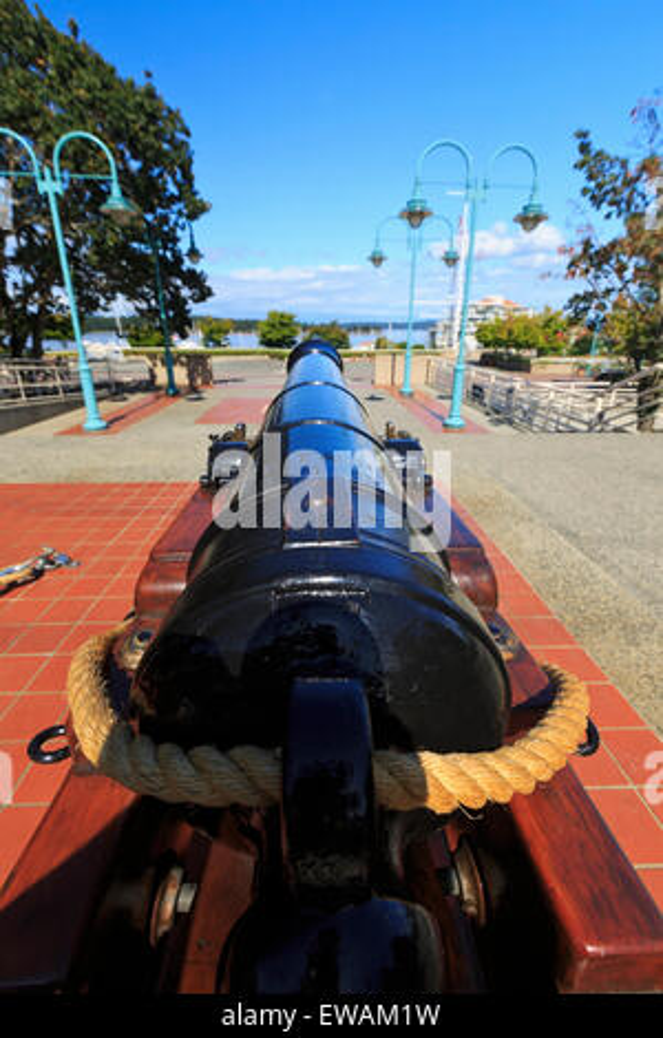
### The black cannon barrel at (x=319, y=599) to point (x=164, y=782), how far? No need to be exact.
398 millimetres

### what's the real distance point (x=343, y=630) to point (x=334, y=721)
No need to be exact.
198 millimetres

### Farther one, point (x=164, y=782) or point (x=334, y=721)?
point (x=164, y=782)

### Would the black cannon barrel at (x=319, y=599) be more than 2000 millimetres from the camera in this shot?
no

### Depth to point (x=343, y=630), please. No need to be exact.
966 millimetres

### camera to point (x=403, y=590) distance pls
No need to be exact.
994 millimetres

